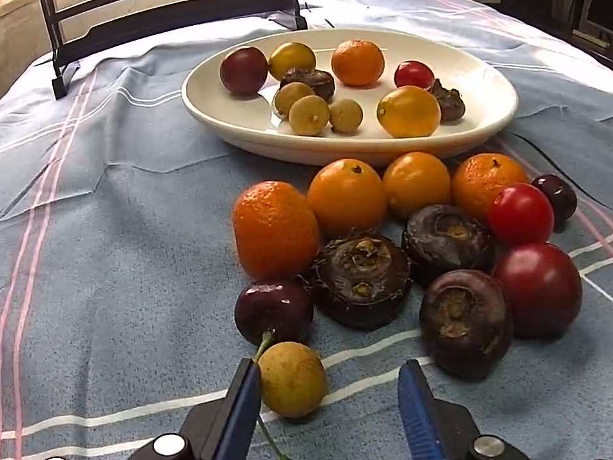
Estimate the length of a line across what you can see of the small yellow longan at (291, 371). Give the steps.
True size ≈ 2.6 cm
Edges: (287, 342), (298, 419)
Apparent size = √((298 - 287)² + (419 - 342)²) = 78 px
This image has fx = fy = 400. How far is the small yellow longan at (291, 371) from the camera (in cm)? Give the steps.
Depth = focal length · true size / apparent size = 400 · 2.6 / 78 = 13.3 cm
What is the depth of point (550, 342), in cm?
14.8
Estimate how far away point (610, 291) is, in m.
0.17
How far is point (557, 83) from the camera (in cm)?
37.8
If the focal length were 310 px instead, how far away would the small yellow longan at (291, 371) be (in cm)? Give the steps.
Depth = focal length · true size / apparent size = 310 · 2.6 / 78 = 10.3 cm
